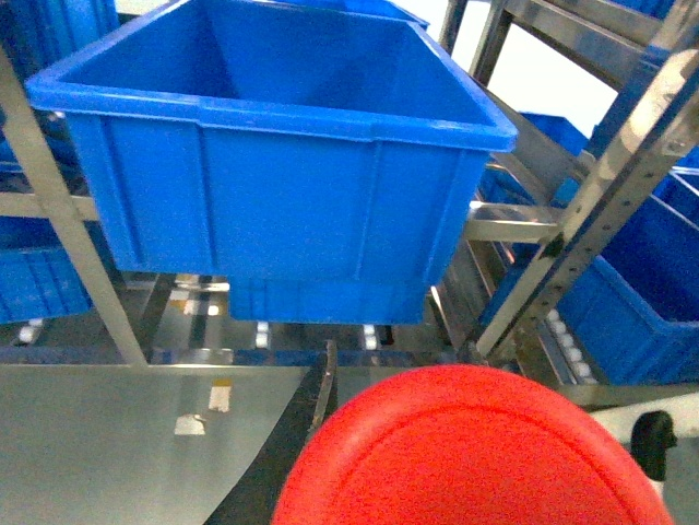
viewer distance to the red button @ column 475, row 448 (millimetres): 81
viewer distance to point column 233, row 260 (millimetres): 411
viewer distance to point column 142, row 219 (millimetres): 373
